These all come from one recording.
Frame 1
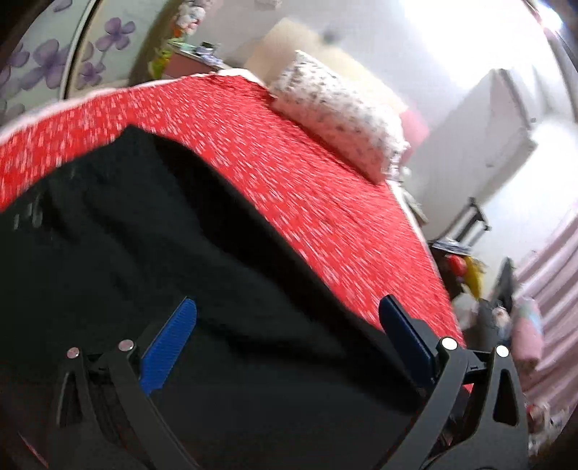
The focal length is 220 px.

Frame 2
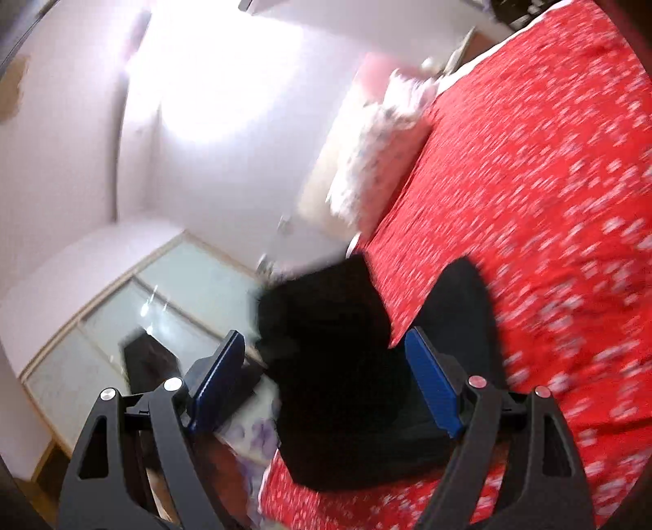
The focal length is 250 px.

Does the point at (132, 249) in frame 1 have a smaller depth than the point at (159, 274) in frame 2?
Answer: Yep.
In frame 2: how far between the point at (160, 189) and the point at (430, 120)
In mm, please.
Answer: 2903 millimetres.
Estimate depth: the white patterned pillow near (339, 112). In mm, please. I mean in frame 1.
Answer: 870 millimetres.
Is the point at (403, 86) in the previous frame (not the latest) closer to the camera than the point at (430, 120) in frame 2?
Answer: Nope.
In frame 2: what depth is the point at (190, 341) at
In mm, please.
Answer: 1732 millimetres.
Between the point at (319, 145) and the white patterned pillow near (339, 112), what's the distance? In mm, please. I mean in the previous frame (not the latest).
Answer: 197 millimetres.
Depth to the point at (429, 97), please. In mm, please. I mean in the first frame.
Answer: 1319 millimetres.
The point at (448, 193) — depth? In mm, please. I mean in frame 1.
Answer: 1845 millimetres.
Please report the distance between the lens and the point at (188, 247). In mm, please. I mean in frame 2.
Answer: 2511 millimetres.
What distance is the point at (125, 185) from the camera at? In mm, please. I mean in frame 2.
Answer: 2108 millimetres.
